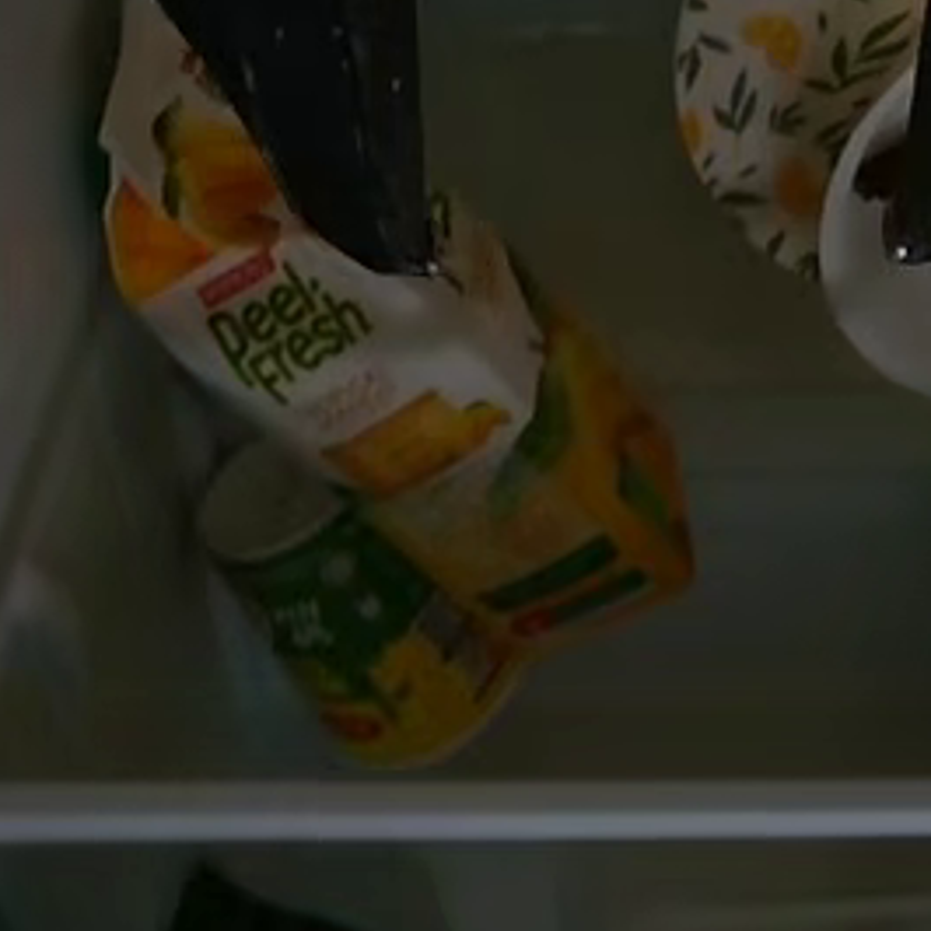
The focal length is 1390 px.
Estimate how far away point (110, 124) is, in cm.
22.9
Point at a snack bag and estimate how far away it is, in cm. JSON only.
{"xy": [491, 442], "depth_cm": 27.2}
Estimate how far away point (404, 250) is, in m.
0.099
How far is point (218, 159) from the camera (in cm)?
24.2
